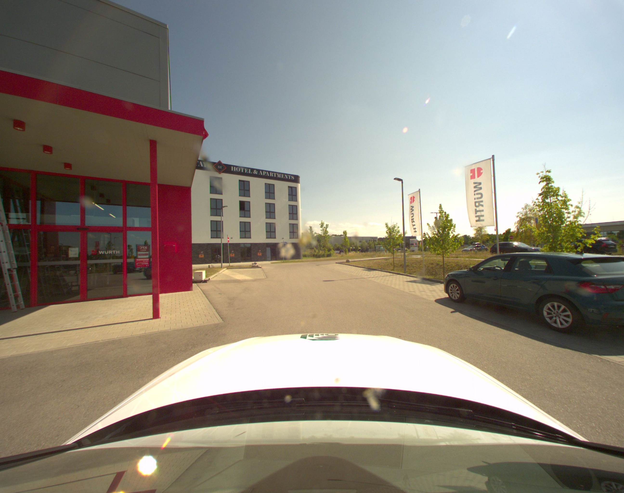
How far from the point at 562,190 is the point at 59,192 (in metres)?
20.7

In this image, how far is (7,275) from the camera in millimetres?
6828

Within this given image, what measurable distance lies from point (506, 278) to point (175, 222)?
1025cm

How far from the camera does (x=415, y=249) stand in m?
53.6

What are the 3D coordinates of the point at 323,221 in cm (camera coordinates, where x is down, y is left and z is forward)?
(-435, -141, 4380)

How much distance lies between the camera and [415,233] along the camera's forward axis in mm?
21202

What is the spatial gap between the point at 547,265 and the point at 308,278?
9.68 metres

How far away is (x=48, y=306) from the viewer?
692cm

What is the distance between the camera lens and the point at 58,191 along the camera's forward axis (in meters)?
9.00

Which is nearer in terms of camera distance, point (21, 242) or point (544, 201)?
point (21, 242)

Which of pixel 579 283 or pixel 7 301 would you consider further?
pixel 7 301

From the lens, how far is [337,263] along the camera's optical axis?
27.0 meters

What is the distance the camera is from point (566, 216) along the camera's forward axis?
363 inches

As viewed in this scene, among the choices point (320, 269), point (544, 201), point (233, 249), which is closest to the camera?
point (544, 201)

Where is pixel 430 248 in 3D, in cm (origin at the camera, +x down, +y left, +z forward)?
(27, -840, 1717)

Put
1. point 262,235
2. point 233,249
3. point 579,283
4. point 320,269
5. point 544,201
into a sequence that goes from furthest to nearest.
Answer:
point 262,235 → point 233,249 → point 320,269 → point 544,201 → point 579,283

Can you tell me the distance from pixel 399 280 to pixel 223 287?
27.1ft

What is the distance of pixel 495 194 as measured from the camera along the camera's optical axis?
1336 centimetres

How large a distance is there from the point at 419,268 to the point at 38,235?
2475 centimetres

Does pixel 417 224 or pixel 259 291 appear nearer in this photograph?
pixel 259 291

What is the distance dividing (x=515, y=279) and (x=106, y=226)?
1176 cm

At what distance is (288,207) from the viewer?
39.6 metres

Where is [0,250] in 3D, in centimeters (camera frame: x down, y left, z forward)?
(16, 870, 642)
